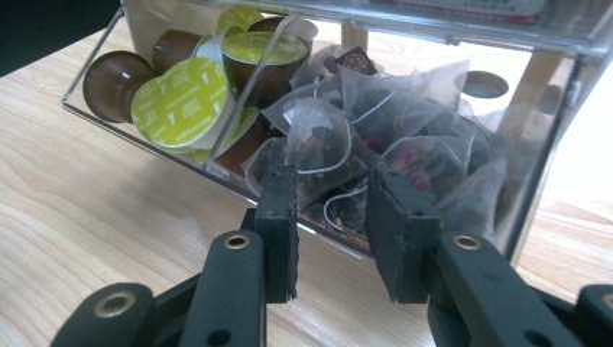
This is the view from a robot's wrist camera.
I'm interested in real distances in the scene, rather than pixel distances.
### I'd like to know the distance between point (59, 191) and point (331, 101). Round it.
Best guess: 24 cm.

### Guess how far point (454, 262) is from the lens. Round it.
Its depth is about 6 cm.

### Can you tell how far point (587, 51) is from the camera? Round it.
Point (587, 51) sits about 10 cm away.

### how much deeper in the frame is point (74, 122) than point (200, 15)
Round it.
By about 9 cm.

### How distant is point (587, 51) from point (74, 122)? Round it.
approx 40 cm

